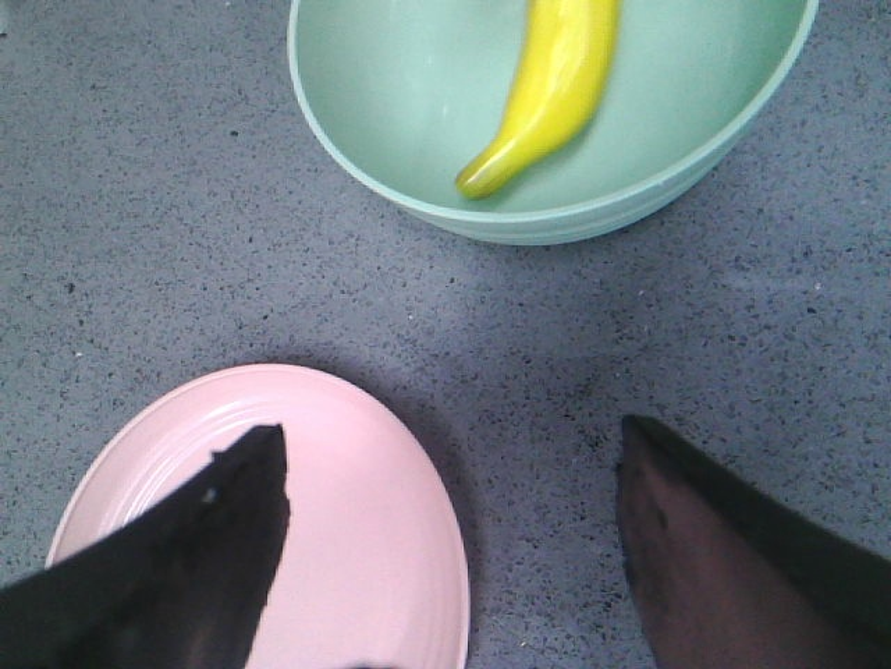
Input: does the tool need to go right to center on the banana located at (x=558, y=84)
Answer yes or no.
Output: yes
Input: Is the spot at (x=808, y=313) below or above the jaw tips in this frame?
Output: above
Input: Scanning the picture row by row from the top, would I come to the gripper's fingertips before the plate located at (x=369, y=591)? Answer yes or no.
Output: yes
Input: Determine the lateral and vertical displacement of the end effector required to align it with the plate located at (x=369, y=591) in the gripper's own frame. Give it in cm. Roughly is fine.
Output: left 3cm, down 14cm
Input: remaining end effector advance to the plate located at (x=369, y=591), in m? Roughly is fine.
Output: ~0.13m
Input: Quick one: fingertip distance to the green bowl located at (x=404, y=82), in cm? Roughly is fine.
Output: ~24cm
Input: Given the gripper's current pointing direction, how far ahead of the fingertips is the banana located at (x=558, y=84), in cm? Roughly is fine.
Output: ~20cm
